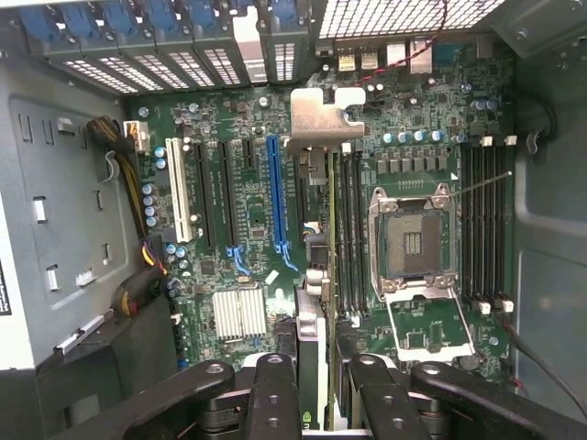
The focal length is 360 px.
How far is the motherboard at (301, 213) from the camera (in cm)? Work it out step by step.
Actual span ≈ 31.7 cm
Endpoints: (145, 213), (510, 213)
Span in pixels = 510 − 145 = 365 px
Distance from the camera = focal length × actual span ÷ span in pixels = 360 × 31.7 ÷ 365 = 31.3 cm
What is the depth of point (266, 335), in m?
0.328
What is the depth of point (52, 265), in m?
0.197
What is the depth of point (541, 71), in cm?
27.0
